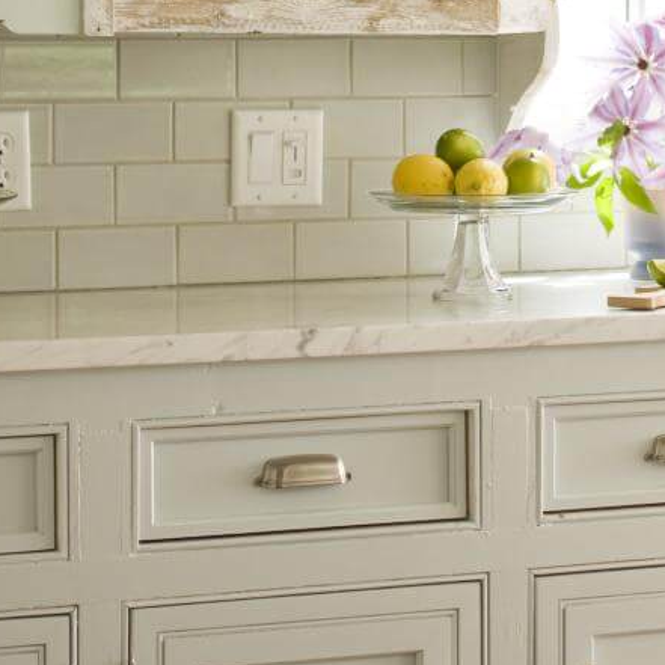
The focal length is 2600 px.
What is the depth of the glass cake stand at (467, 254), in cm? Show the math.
Edge pixels: (381, 196), (569, 194)
True size: about 22.1 cm
Apparent size = sqrt((569 - 381)^2 + (196 - 194)^2) = 188 px
Depth = focal length * true size / apparent size = 2600 * 22.1 / 188 = 305.6 cm
